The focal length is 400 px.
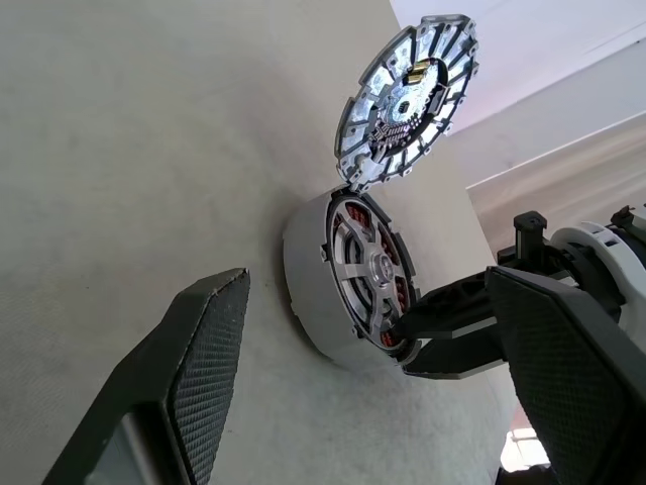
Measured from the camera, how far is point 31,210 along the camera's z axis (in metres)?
0.105

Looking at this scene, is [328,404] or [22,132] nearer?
[22,132]

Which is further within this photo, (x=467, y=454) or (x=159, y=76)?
(x=467, y=454)

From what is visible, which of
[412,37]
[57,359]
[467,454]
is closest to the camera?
[57,359]

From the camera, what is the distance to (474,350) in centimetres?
20.3

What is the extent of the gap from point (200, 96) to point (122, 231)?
82 millimetres

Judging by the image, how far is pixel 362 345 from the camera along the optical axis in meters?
0.180

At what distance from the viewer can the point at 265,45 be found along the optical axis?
9.61 inches

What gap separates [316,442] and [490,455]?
0.254 m

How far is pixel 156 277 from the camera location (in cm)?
13.0

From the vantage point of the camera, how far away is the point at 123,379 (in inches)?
2.35

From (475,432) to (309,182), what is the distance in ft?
0.857

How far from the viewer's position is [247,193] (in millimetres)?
184

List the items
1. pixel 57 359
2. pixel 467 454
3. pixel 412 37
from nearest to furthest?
pixel 57 359 → pixel 412 37 → pixel 467 454

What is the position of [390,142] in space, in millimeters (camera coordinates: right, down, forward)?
(31, -48, 187)

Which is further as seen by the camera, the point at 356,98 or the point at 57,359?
the point at 356,98

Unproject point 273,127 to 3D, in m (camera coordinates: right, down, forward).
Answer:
(-0.028, -0.065, 0.222)

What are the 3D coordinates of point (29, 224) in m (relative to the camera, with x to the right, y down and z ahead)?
(-0.077, -0.005, 0.104)

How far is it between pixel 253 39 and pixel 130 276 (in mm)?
172

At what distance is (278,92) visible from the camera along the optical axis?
0.781 ft

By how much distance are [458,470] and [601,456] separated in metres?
0.261

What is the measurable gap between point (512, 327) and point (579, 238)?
0.448 ft

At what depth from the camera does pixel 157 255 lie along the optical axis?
133 millimetres
